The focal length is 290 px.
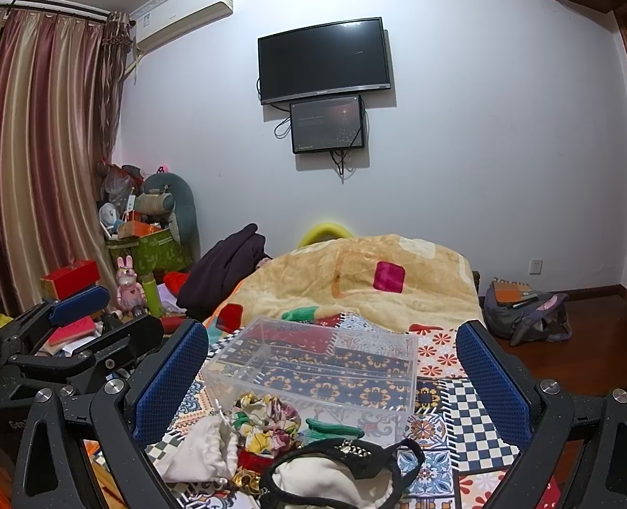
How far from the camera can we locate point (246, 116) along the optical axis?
1.602 metres

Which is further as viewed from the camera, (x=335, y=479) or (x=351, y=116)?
(x=351, y=116)

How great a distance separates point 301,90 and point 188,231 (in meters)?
1.107

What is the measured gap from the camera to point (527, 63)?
1.057 m

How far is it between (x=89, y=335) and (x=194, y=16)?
1.949 metres

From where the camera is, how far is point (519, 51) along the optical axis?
1.045 metres

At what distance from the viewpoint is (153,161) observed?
1871 millimetres

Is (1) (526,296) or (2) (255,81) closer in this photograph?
(1) (526,296)

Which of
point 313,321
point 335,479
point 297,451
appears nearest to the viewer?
point 335,479

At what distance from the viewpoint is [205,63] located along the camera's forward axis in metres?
1.559

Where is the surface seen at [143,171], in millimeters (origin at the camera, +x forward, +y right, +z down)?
(1922, -1309, -618)

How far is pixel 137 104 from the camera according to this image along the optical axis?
5.832 ft

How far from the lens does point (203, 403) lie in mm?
367

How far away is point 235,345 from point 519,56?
187.3 centimetres

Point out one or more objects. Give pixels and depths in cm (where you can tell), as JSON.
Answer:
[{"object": "white cloth pouch", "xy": [201, 451], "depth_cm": 24.6}, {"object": "clear plastic bin", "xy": [320, 365]}, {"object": "backpack", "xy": [526, 312], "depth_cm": 111.3}, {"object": "floral scrunchie", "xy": [268, 417], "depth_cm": 28.5}]

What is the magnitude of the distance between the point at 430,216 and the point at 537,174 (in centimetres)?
69.5

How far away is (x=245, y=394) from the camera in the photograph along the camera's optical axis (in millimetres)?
319

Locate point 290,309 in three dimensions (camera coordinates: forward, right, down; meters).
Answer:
(0.762, -0.061, 0.144)
